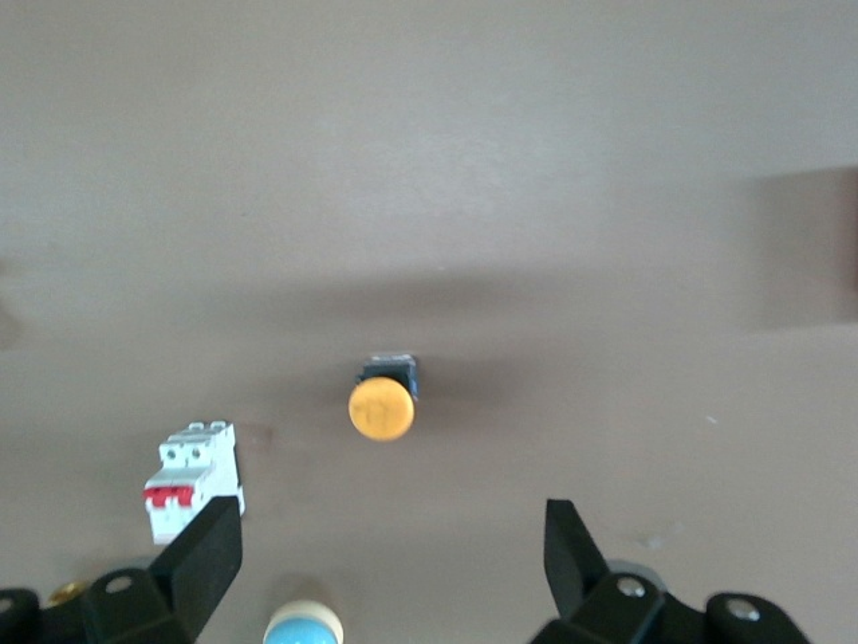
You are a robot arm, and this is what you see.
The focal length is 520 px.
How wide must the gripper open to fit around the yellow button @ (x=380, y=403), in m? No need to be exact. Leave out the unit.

0.04

